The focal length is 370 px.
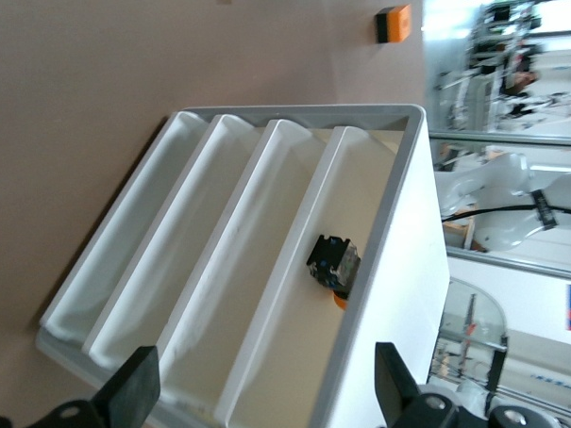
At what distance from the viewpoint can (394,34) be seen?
34.15 inches

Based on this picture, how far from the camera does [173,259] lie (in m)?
0.347

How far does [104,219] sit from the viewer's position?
0.371 metres

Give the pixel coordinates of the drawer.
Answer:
(294, 351)

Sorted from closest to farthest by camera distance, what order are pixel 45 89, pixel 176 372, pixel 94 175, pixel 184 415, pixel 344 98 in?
pixel 184 415
pixel 176 372
pixel 45 89
pixel 94 175
pixel 344 98

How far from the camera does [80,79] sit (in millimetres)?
339

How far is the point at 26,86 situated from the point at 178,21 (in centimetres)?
18.8

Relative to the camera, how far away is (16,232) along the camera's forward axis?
0.313m

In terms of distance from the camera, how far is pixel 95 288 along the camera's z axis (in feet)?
1.177

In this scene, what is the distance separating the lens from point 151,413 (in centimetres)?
24.6

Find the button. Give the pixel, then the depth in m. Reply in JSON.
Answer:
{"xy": [332, 265], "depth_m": 0.302}

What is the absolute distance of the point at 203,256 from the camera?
11.85 inches

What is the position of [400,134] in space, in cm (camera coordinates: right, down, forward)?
(9.8, -6.8, 30.8)

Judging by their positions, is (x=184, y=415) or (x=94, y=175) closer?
(x=184, y=415)

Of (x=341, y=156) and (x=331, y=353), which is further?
(x=341, y=156)

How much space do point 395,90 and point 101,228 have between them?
1.011 meters

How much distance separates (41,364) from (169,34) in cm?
36.5

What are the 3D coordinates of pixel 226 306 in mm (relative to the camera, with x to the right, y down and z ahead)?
(-49, 77, 305)

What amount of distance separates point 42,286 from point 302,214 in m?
0.250
